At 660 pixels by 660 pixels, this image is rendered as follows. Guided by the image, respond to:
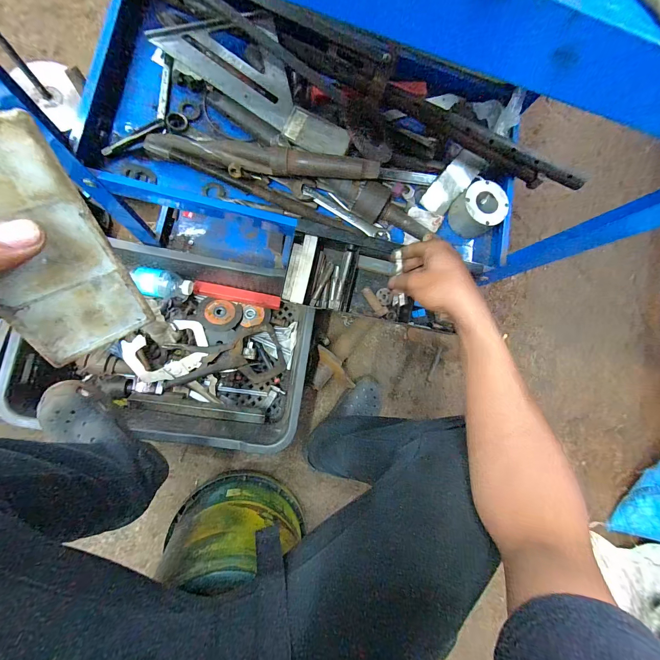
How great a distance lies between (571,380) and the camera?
96.9 cm

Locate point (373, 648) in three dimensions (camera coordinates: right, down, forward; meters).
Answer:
(0.047, 0.348, 0.328)

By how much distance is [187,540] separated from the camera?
0.51 m

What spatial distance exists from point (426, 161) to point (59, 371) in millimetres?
795

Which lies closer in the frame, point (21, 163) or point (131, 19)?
point (21, 163)

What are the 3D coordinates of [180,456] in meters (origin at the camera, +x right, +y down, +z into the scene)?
(-0.360, 0.306, 0.724)

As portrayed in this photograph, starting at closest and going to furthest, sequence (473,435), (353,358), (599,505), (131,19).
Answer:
(473,435) → (131,19) → (353,358) → (599,505)

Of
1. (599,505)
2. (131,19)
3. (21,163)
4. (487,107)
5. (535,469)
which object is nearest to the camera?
(21,163)

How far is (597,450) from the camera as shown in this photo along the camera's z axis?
949 mm

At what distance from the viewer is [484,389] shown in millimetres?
311

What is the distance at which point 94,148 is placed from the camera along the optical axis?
406mm

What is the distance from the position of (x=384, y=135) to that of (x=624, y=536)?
1.30 metres

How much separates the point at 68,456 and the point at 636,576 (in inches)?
57.86

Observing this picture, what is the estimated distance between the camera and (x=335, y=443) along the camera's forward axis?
64.9 centimetres

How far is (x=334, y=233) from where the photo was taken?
446 millimetres

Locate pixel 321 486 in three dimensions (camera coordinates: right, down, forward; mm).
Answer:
(-22, 411, 788)

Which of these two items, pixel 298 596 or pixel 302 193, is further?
pixel 302 193

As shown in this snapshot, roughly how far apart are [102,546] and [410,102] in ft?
3.52

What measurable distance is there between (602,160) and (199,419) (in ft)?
4.84

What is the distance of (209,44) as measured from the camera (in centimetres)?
43.4

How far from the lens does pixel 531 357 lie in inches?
36.56

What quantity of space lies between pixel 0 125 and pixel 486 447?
1.316 feet

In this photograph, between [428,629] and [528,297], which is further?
[528,297]
